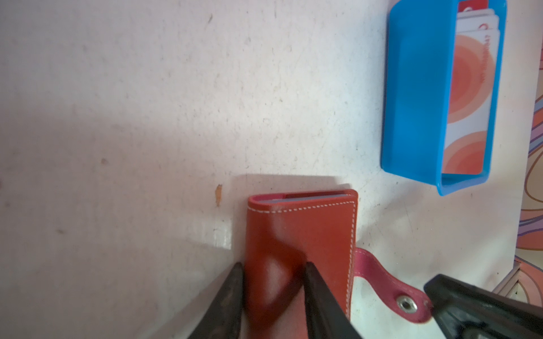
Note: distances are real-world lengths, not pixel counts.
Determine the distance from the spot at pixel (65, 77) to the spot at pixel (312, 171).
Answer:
roughly 11 cm
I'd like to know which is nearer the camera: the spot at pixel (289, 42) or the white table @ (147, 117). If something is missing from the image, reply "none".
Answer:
the white table @ (147, 117)
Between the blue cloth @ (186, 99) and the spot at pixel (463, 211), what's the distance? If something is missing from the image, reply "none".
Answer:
none
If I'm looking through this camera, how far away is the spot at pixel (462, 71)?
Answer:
roughly 12 cm
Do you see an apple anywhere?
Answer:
no
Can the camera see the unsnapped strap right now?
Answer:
yes
